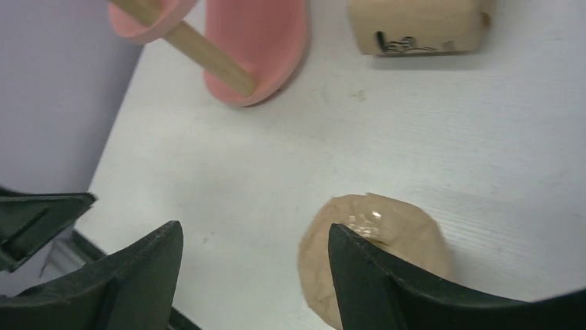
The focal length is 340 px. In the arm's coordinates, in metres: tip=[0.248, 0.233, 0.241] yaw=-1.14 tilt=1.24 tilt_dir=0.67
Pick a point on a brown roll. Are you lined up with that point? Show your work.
Brown roll: at (398, 228)
Where the gripper would land, going straight down: (392, 262)
Error right in the image ≈ 0.035 m
Error up in the image ≈ 0.014 m
Image right, in the arm's axes = (cos(yaw), sin(yaw)) = (cos(-1.14), sin(-1.14)) = (0.418, -0.909)
Image up, in the arm's axes = (-sin(yaw), cos(yaw)) = (0.909, 0.418)
Move = error right · image right + error up · image up = 0.035 · (0.418, -0.909) + 0.014 · (0.909, 0.418) = (0.027, -0.026) m
Goal = tip + move = (0.248, 0.233) + (0.027, -0.026) = (0.275, 0.207) m
Distance to move = √(0.027² + (-0.026)²) = 0.037 m
Lined up (within 0.02 m)? 0.037 ≥ 0.02, so no
